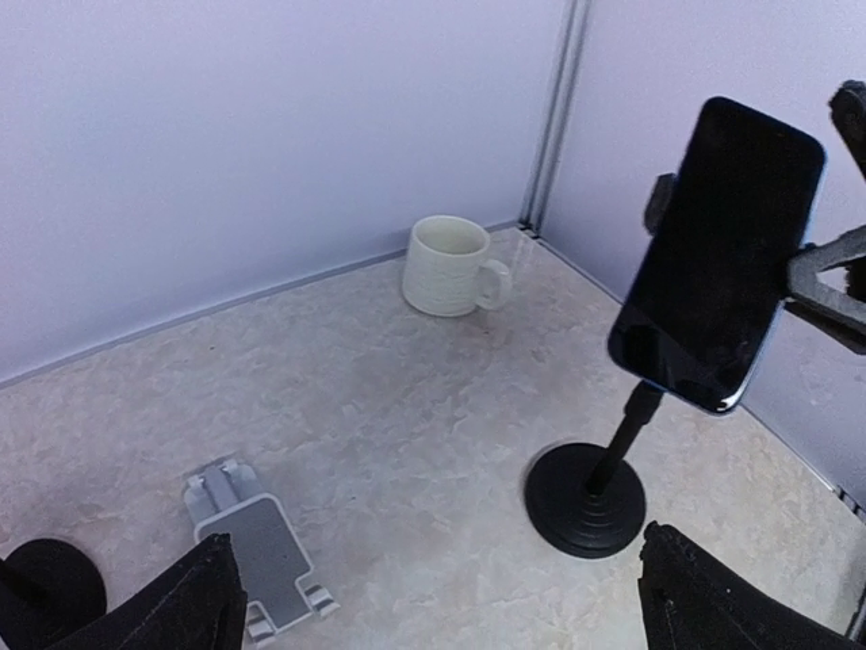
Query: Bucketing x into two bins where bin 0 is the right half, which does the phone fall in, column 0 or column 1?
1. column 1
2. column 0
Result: 2. column 0
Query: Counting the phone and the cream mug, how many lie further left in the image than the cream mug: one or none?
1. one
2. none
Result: 2. none
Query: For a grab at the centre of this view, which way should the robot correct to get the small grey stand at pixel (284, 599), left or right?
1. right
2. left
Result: 2. left
